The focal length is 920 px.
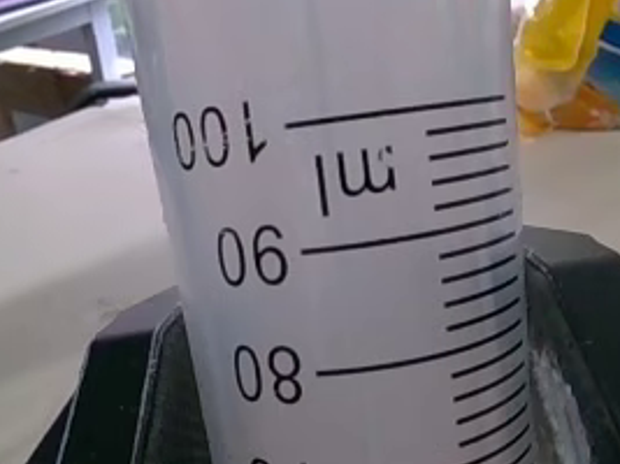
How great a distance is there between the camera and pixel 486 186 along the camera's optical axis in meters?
0.076

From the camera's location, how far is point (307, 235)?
0.073m

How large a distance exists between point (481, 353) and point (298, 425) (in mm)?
16

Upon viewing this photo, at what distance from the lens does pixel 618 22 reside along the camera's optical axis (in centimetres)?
48.1

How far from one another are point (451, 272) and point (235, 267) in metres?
0.017

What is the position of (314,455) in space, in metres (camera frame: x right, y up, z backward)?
(0.000, -0.019, -0.077)

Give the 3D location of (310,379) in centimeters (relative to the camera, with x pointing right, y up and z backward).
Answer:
(0.0, -1.2, -7.5)

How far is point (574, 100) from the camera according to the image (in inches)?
20.11

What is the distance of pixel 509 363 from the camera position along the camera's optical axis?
79 mm

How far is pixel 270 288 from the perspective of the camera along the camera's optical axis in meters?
0.074

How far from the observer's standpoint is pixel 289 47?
0.071m

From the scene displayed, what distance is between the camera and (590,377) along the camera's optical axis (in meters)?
0.067

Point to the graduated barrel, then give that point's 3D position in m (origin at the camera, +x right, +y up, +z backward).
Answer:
[354,281], at (0.003, -0.004, -0.073)
